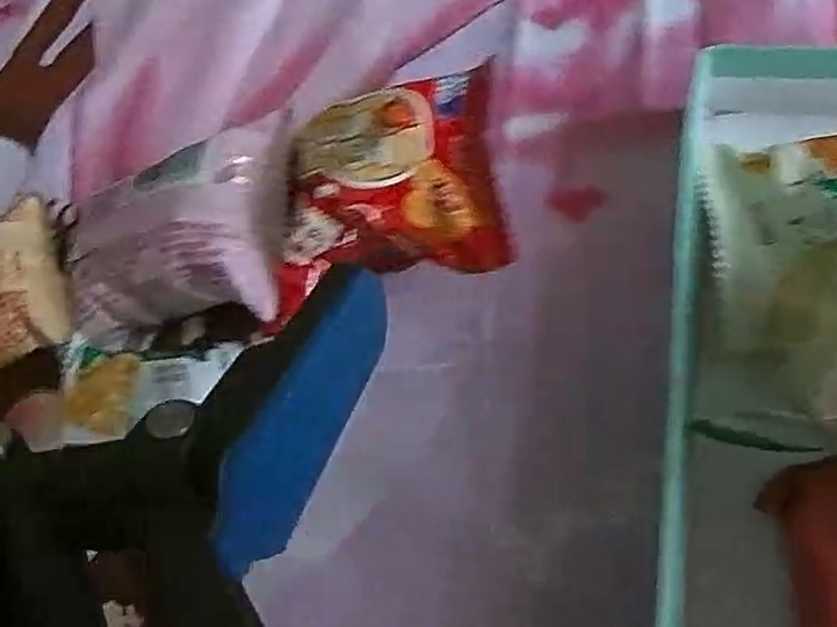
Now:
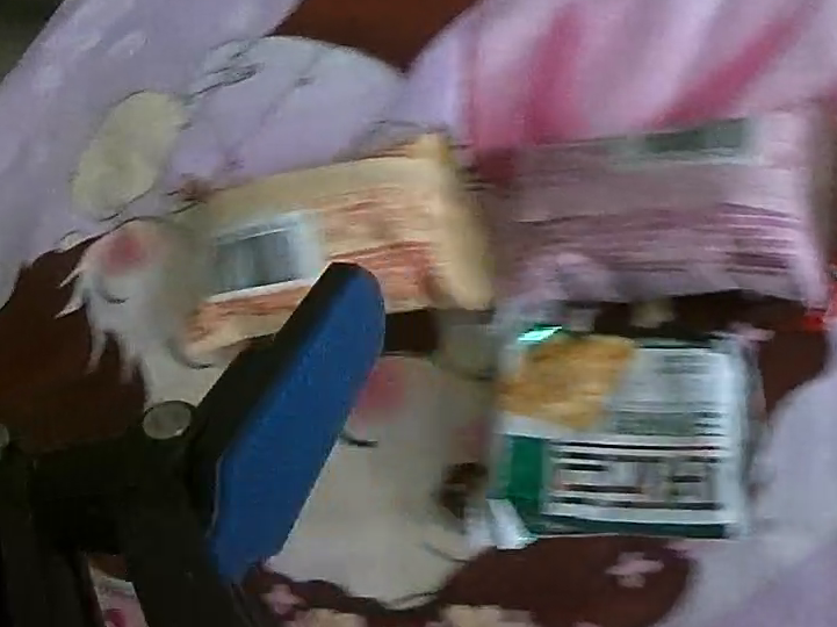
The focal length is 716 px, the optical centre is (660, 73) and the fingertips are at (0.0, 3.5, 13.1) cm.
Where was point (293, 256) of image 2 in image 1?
out of view
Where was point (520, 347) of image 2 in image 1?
[75, 369]
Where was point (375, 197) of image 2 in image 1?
out of view
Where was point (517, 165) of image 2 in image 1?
[82, 213]
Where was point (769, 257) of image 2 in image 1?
[211, 266]
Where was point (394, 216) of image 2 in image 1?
out of view
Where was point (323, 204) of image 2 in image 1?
out of view
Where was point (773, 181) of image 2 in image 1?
[217, 195]
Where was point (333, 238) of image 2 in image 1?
out of view
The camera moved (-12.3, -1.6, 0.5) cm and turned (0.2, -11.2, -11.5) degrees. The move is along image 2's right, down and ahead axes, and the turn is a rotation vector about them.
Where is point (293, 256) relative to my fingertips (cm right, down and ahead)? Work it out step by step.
Same point in image 1: out of view, so can't triangulate
Depth ≈ 18.1 cm
Right of the camera ≈ -10.5 cm
Down from the camera ≈ 5.2 cm
Offset = (right, down, depth) - fingertips = (-10.5, 5.2, 18.1) - (0.0, 3.5, 13.1) = (-10.5, 1.7, 5.0) cm
Is that point where the fingertips would close? no
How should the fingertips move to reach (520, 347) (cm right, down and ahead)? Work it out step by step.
Same point in image 1: (75, 369)
Lens distortion: too large to triangulate
Depth ≈ 17.5 cm
Right of the camera ≈ -3.7 cm
Down from the camera ≈ 7.2 cm
Offset = (right, down, depth) - fingertips = (-3.7, 7.2, 17.5) - (0.0, 3.5, 13.1) = (-3.7, 3.7, 4.4) cm
Is that point where the fingertips would close? no
